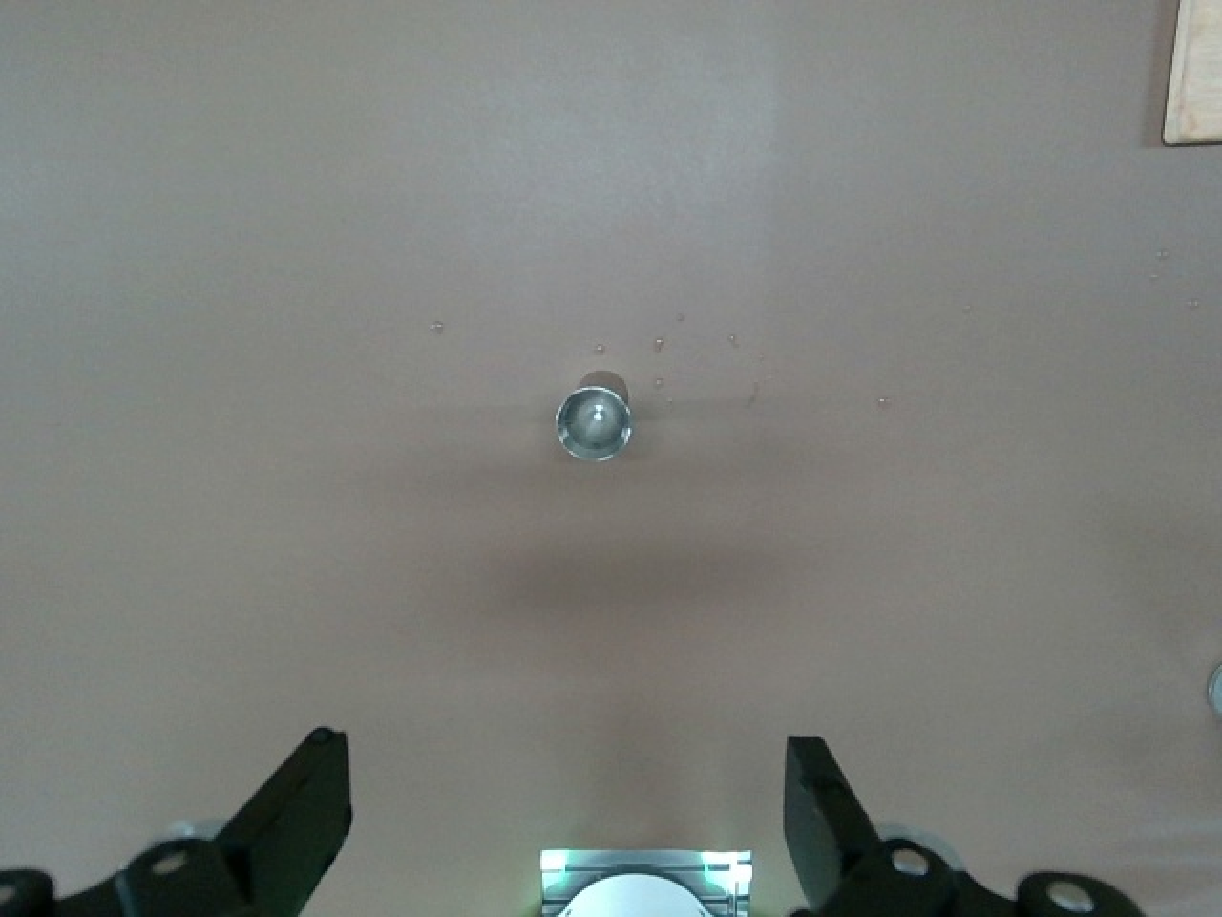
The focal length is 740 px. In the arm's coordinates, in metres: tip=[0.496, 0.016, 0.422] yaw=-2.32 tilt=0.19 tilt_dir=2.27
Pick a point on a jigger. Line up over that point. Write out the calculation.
Jigger: at (592, 419)
Where the gripper would land: (615, 401)
Offset right in the image: about -0.017 m
Offset up in the image: about -0.011 m
Image right, in the arm's axes = (cos(yaw), sin(yaw)) = (cos(-2.32), sin(-2.32)) = (-0.681, -0.732)
Image up, in the arm's axes = (-sin(yaw), cos(yaw)) = (0.732, -0.681)
Move = offset right * image right + offset up * image up = -0.017 * (-0.681, -0.732) + (-0.011) * (0.732, -0.681) = (0.004, 0.020) m
Target = tip + move = (0.496, 0.016) + (0.004, 0.020) = (0.500, 0.036) m
Distance to move = sqrt(0.004^2 + 0.020^2) = 0.02040 m
Lined up before the move (within 0.02 m)? 0.02040 >= 0.02, so no
